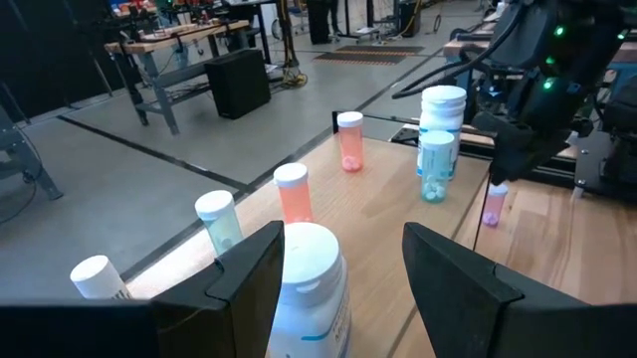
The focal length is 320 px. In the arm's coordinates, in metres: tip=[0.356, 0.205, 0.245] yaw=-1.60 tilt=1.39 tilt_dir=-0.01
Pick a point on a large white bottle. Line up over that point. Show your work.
Large white bottle: pixel (311, 288)
Spot straight below the gripper: below the image
Gap right in the image ≈ -0.017 m
Gap up in the image ≈ 0.008 m
Image right, in the arm's axes = (cos(yaw), sin(yaw)) = (cos(-1.60), sin(-1.60)) = (-0.029, -1.000)
Image up, in the arm's axes = (-sin(yaw), cos(yaw)) = (1.000, -0.029)
Move = gap right × image right + gap up × image up = -0.017 × (-0.029, -1.000) + 0.008 × (1.000, -0.029) = (0.008, 0.017) m
New position = tip + move = (0.356, 0.205) + (0.008, 0.017) = (0.364, 0.222) m
Length of the move = √(0.008² + 0.017²) = 0.019 m
Lined up before the move (within 0.02 m)? 0.019 < 0.02, so yes
